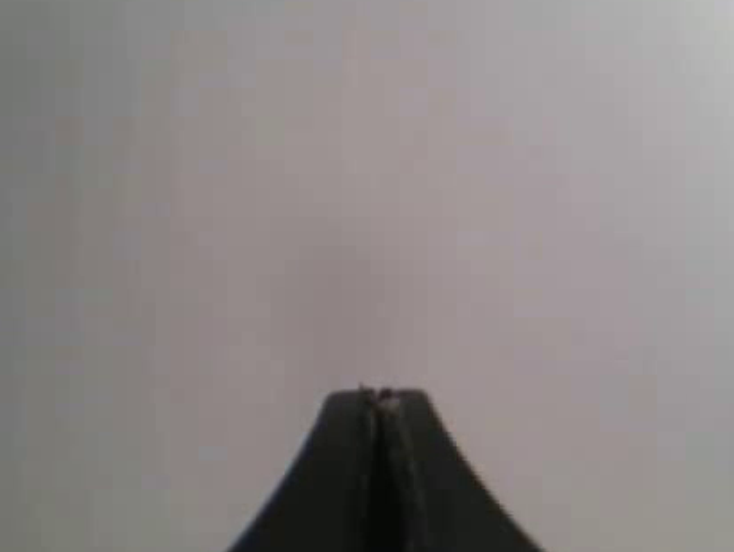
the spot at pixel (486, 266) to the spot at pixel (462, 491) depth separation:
801 mm
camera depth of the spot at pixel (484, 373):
916 mm
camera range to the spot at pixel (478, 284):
892 mm
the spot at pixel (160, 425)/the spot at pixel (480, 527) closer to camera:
The spot at pixel (480, 527)
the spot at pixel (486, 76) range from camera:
848 mm
